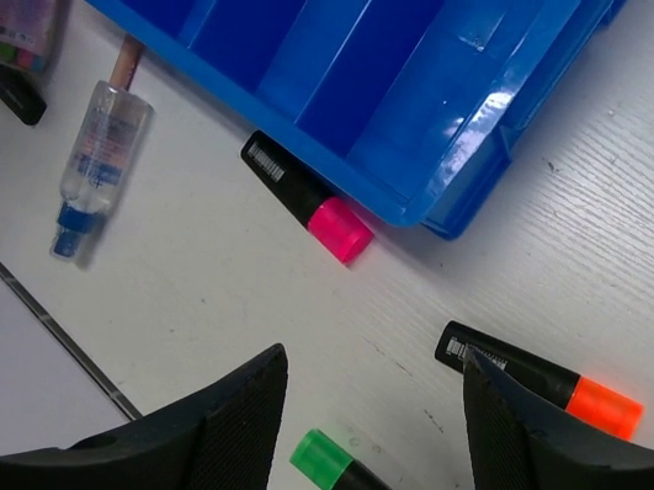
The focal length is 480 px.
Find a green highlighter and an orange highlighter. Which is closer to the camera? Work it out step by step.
Green highlighter: at (322, 461), depth ≈ 28.3 cm
Orange highlighter: at (600, 406), depth ≈ 23.1 cm
Comparison: 23.1 < 28.3
Closer: orange highlighter
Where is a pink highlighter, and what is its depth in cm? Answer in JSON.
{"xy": [313, 203], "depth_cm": 28.5}
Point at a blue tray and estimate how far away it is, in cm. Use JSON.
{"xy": [407, 99], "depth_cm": 27.7}
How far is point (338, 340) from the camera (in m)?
0.297
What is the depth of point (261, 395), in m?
0.119
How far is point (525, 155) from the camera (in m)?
0.258
